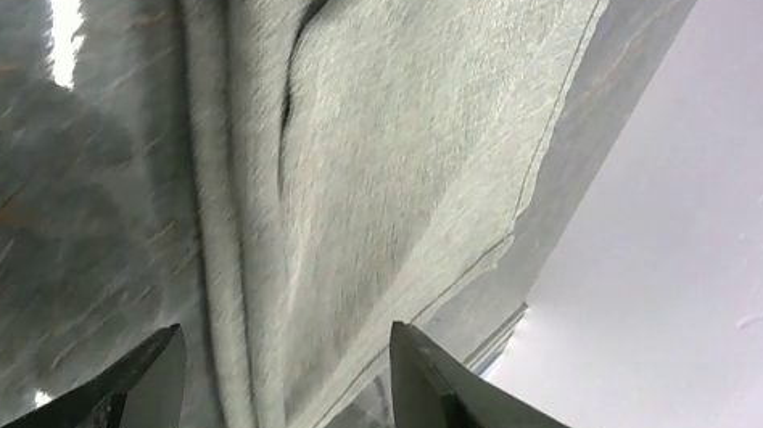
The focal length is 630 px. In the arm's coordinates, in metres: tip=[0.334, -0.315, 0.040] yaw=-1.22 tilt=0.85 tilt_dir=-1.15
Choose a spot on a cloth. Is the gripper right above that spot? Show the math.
Cloth: pixel (391, 24)
Going straight down, the gripper lands at: (212, 287)
Gap right in the picture ≈ 0.067 m
Gap up in the picture ≈ 0.046 m
Picture right, in the arm's axes = (cos(yaw), sin(yaw)) = (cos(-1.22), sin(-1.22)) = (0.344, -0.939)
Picture up, in the arm's axes = (-sin(yaw), cos(yaw)) = (0.939, 0.344)
Move = gap right · picture right + gap up · picture up = 0.067 · (0.344, -0.939) + 0.046 · (0.939, 0.344) = (0.066, -0.047) m
Target = tip + move = (0.334, -0.315) + (0.066, -0.047) = (0.400, -0.362) m
Length of the move = √(0.066² + (-0.047)²) = 0.081 m
Lined up (within 0.02 m)? 0.081 ≥ 0.02, so no
